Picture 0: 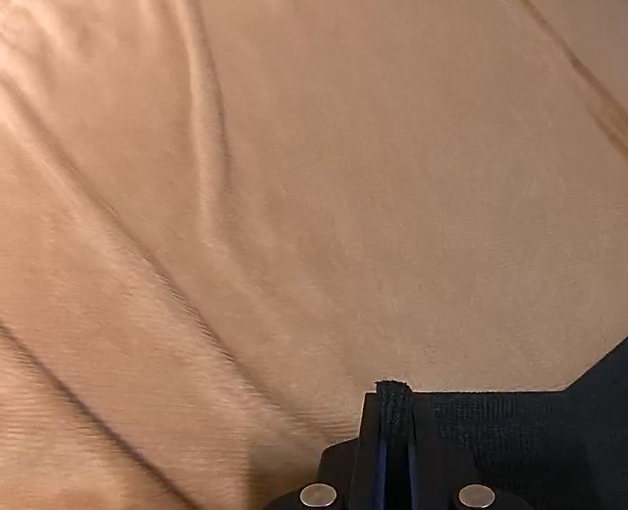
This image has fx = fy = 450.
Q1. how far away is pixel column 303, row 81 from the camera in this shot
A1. In this image, the depth of pixel column 303, row 81 is roughly 18.9 cm.

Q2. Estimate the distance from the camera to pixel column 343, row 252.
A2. The camera is separated from pixel column 343, row 252 by 14.9 cm.

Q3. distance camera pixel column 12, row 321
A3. The distance between the lens and pixel column 12, row 321 is 12.4 cm.

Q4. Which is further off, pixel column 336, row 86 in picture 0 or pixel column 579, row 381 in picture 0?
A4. As for pixel column 336, row 86 in picture 0 and pixel column 579, row 381 in picture 0, the farther away is pixel column 336, row 86 in picture 0.

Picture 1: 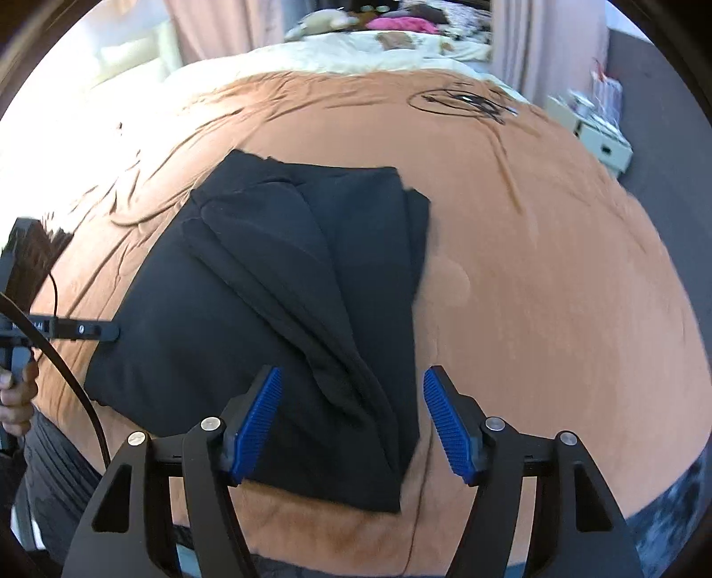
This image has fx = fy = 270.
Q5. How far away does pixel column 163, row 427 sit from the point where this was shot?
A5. The z-distance from the camera to pixel column 163, row 427 is 17.6 cm.

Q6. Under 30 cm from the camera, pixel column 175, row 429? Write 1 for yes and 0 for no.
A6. 1

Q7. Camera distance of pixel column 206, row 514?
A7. The image puts pixel column 206, row 514 at a depth of 4.3 cm.

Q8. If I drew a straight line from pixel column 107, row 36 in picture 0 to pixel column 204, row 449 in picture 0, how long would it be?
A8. distance from pixel column 107, row 36 in picture 0 to pixel column 204, row 449 in picture 0 is roughly 20.2 cm

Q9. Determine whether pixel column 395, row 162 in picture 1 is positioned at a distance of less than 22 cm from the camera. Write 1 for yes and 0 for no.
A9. 0

